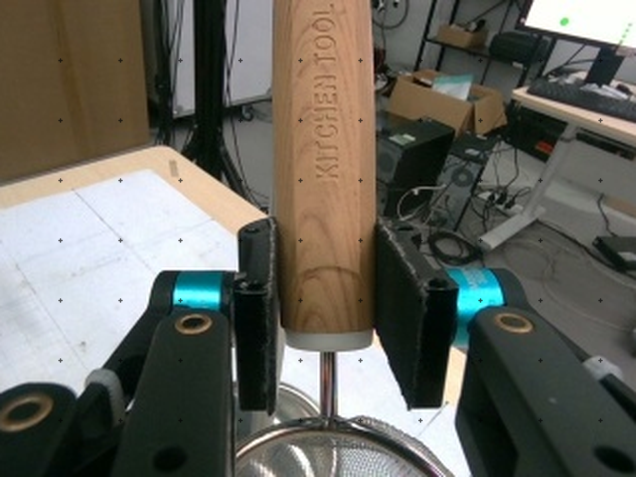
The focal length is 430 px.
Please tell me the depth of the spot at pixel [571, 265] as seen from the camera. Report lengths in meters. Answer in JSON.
{"answer_m": 1.78}

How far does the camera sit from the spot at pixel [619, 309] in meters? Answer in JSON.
{"answer_m": 1.61}

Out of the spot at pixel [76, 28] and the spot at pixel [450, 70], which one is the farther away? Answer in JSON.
{"answer": "spot at pixel [450, 70]"}

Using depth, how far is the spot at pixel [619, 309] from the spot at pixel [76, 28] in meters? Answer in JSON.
{"answer_m": 2.28}

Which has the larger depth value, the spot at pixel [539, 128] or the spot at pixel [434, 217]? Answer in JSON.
{"answer": "spot at pixel [539, 128]"}

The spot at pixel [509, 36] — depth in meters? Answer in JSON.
{"answer_m": 2.72}

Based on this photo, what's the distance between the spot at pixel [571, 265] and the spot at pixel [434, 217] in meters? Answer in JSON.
{"answer_m": 0.55}

